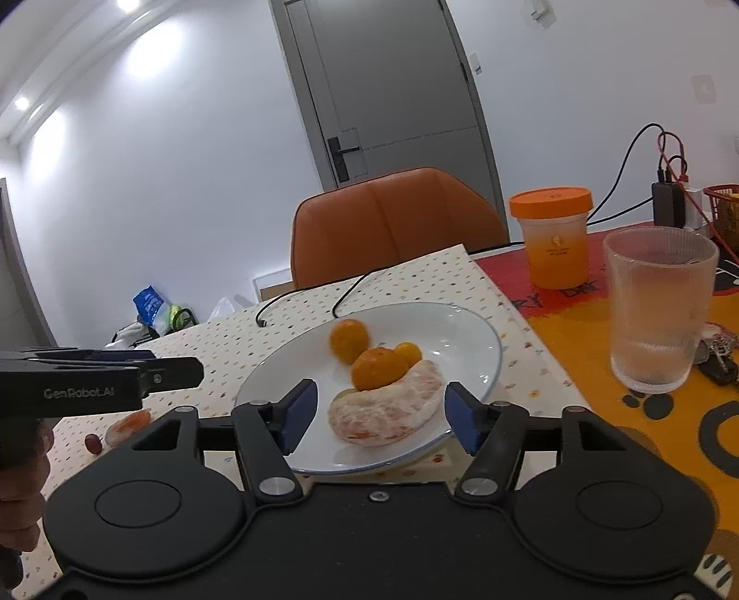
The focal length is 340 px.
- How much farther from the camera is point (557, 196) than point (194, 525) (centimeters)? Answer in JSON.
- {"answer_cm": 29}
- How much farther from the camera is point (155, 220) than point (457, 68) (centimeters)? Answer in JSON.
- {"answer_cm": 24}
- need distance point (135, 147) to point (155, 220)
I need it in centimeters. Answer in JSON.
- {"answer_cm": 48}
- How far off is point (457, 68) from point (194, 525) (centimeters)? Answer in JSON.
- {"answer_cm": 191}
